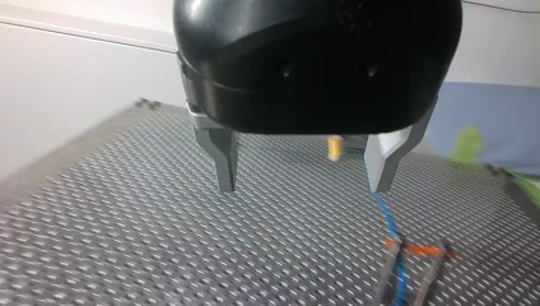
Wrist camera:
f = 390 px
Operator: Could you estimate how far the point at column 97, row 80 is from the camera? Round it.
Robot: 139 cm
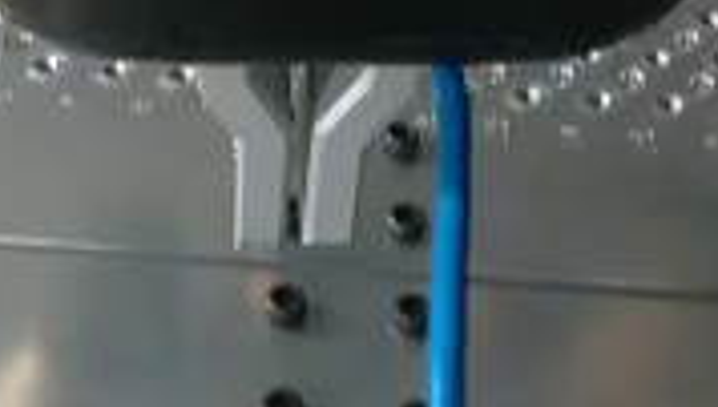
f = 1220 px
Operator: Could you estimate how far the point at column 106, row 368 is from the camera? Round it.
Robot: 28 cm
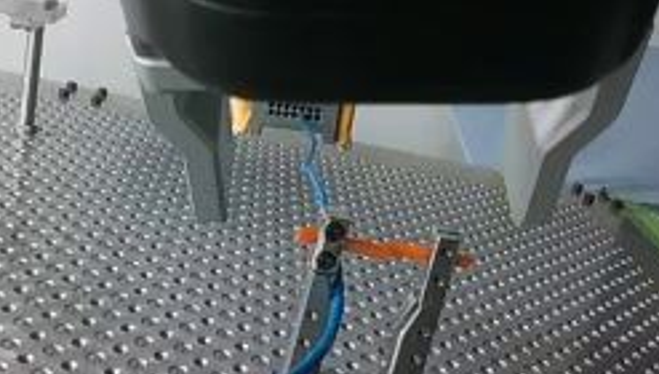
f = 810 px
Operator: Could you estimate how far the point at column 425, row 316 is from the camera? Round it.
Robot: 18 cm
